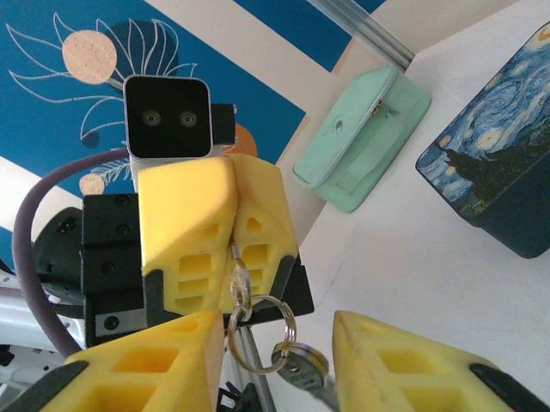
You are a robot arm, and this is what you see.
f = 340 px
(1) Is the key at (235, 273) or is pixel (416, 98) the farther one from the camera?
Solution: pixel (416, 98)
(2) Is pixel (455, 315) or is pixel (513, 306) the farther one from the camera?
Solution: pixel (455, 315)
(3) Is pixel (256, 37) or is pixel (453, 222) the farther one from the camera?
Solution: pixel (256, 37)
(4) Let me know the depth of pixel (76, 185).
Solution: 691 mm
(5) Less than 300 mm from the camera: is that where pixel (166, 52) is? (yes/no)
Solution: no
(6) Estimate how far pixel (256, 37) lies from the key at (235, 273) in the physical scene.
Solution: 734 mm
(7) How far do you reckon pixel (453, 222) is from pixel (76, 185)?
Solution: 687 mm
